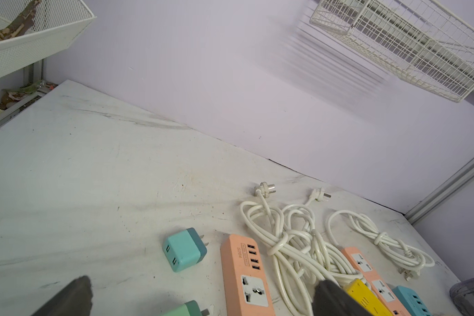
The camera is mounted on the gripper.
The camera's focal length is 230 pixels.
Input: how much do we shift the wrist sideways to center the fingers on the pink socket strip at [252, 301]
Measure in inches. Round it.
Output: Right: 2in
